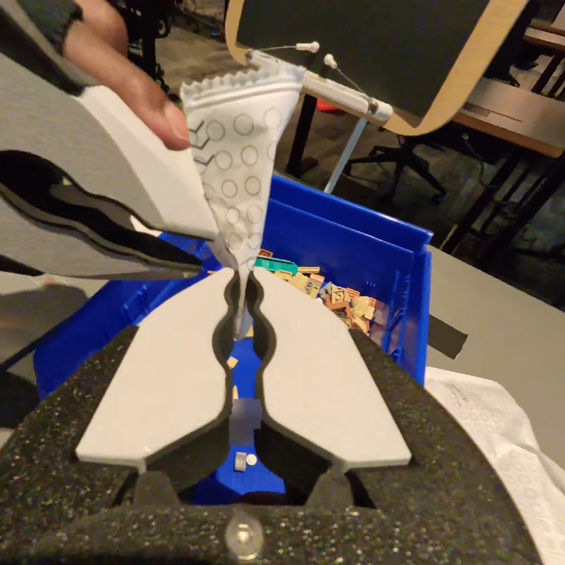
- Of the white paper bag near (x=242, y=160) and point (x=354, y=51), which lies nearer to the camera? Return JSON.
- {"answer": "white paper bag near (x=242, y=160)"}
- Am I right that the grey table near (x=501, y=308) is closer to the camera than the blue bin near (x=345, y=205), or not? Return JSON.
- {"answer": false}
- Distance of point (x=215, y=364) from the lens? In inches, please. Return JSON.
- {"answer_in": 3.2}
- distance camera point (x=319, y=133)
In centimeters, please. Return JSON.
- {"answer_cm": 290.0}
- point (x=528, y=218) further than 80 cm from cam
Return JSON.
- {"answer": true}
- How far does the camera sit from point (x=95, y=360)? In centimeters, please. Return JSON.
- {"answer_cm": 7.8}
